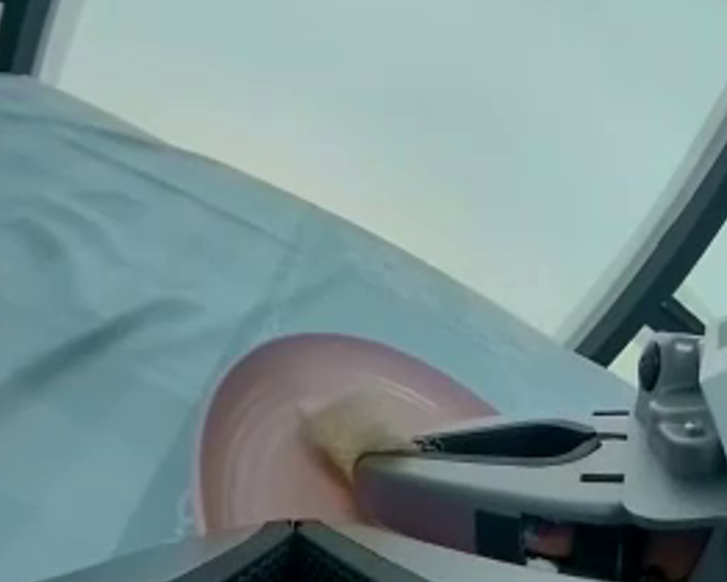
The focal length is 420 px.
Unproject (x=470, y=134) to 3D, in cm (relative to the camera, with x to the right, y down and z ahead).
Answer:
(25.0, -35.9, 93.8)

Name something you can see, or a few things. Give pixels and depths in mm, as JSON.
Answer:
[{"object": "plate", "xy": [270, 430], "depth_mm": 212}, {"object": "sponge", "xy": [345, 425], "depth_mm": 177}]

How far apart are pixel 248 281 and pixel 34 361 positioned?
199 millimetres

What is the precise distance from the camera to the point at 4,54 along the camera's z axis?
0.713m

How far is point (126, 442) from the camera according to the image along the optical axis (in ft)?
0.537

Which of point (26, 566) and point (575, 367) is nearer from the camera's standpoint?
point (26, 566)

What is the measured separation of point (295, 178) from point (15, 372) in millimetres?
875

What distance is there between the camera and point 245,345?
0.273 meters

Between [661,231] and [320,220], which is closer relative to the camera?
[320,220]

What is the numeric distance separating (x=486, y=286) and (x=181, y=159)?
0.821m

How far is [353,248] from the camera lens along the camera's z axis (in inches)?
22.98

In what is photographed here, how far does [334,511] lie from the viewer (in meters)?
0.195

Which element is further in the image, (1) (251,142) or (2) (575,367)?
(1) (251,142)

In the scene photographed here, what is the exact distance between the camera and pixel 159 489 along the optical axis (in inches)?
6.10

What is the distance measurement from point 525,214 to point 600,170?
0.719 ft

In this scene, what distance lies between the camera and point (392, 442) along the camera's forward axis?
0.567 feet

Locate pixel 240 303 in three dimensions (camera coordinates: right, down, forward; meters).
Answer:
(-0.095, 0.009, 0.313)

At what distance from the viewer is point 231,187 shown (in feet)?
1.793
